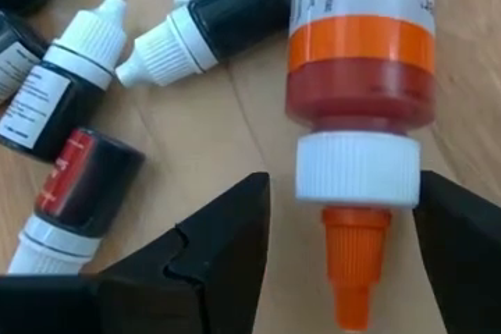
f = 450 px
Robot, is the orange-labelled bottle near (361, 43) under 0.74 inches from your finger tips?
Nope
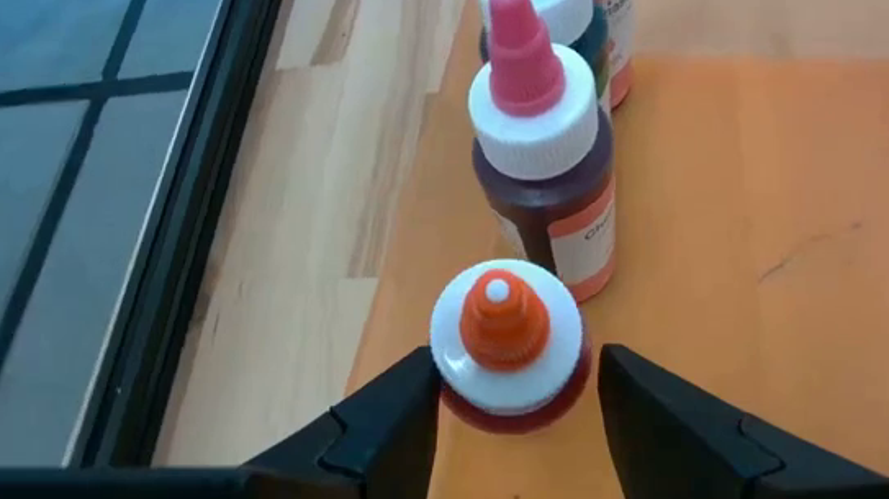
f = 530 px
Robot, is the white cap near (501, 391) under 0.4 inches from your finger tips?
Nope
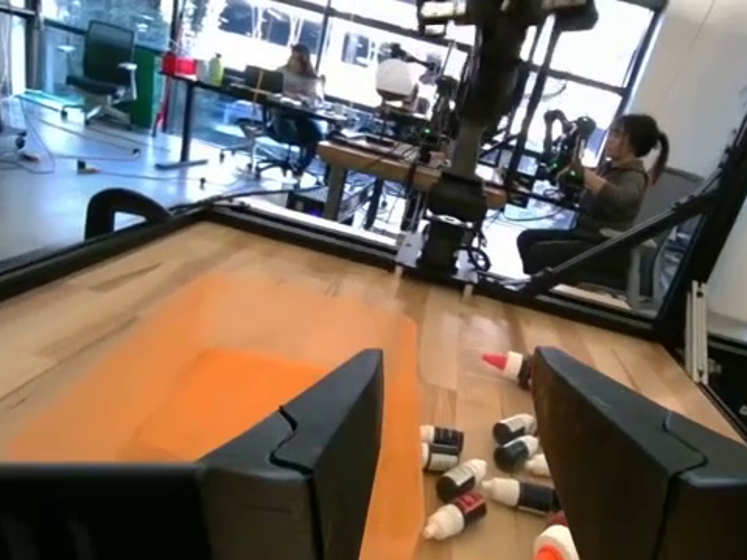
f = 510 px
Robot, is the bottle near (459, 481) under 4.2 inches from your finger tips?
Nope
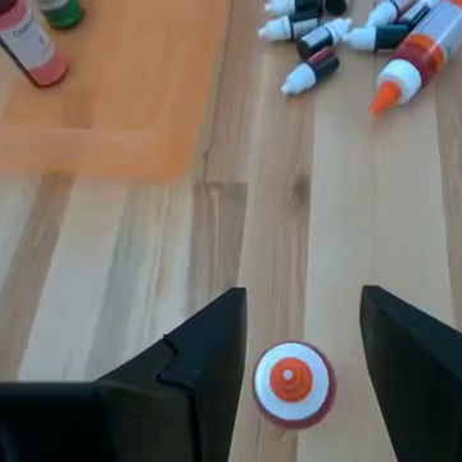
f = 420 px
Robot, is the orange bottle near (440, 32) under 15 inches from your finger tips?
Yep
